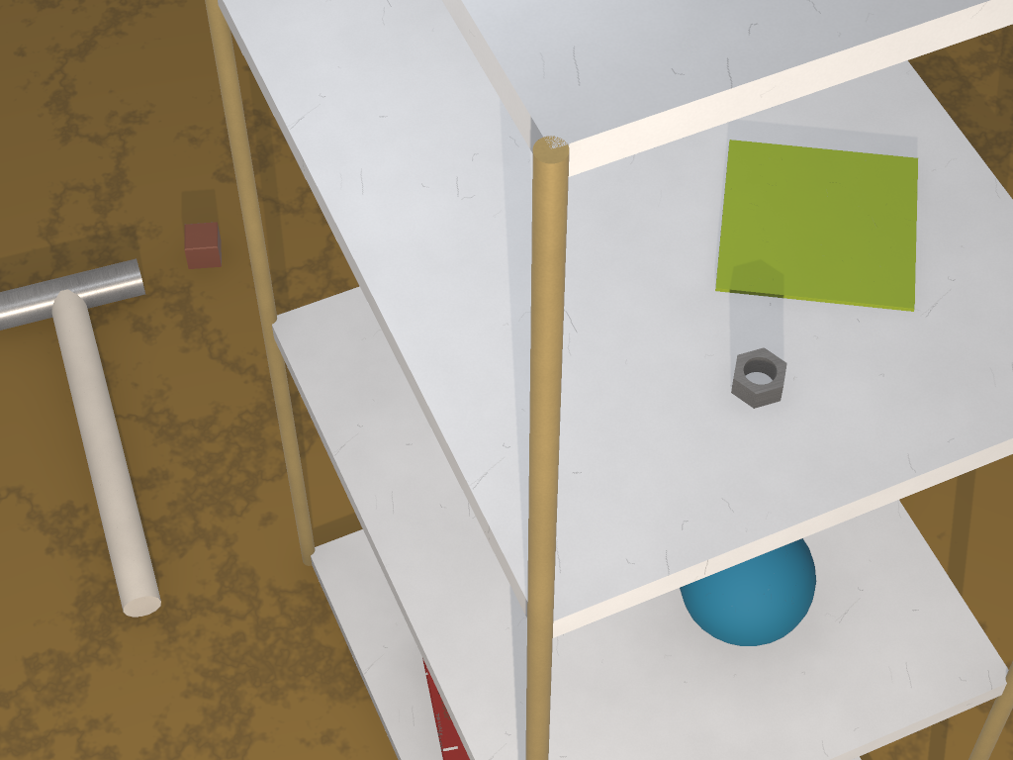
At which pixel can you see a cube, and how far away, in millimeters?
(203, 245), 1468 millimeters

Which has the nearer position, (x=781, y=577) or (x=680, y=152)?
(x=680, y=152)

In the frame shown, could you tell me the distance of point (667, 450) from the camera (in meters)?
0.767

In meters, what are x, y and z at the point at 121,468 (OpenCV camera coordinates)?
(-0.259, 0.060, 1.363)

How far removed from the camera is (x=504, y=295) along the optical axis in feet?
2.655

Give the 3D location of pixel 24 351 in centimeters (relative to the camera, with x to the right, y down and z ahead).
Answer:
(-34.4, -2.0, 144.5)

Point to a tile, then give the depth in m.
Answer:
[819, 226], 0.826 m

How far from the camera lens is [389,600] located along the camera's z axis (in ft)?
4.317

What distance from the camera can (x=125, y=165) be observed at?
1.543 meters

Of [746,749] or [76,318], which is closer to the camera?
[746,749]

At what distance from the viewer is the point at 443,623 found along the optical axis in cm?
101.6

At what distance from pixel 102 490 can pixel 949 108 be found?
0.712m

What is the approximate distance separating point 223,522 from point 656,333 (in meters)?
0.630

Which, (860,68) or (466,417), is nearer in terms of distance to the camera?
(860,68)

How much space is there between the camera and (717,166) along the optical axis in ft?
2.779

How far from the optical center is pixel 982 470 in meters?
1.386

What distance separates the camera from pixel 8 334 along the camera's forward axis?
145.3 cm

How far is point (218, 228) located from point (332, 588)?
0.311 m

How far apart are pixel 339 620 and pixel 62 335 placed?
30.1cm
